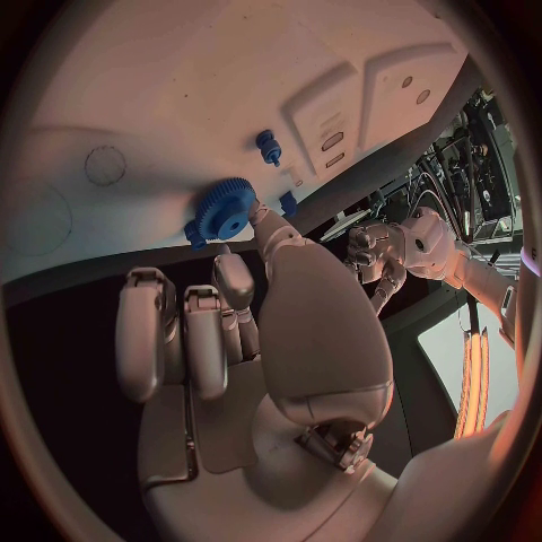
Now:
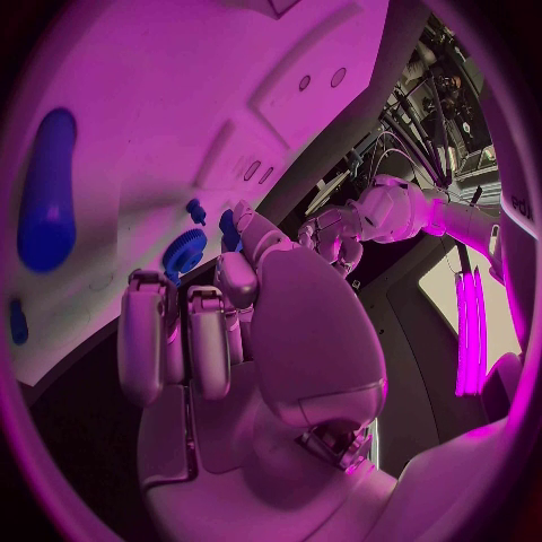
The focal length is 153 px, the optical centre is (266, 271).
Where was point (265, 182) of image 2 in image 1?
[329, 170]
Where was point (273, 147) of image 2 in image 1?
[356, 130]
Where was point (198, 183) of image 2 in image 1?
[288, 110]
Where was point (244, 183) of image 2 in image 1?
[319, 152]
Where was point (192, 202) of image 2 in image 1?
[271, 130]
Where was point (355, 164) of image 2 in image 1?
[377, 204]
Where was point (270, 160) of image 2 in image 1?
[347, 143]
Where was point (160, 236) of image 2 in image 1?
[214, 152]
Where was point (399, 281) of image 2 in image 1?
[398, 332]
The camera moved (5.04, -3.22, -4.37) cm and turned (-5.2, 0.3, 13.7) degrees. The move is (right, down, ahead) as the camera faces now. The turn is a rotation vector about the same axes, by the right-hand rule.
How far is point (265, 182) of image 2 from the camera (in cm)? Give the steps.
In image 1: (329, 170)
Lens distortion: too large to triangulate
Depth by eye ≈ 20.0 cm
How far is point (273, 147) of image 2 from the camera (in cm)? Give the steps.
In image 1: (356, 130)
Lens distortion: too large to triangulate
Depth by eye ≈ 14.4 cm
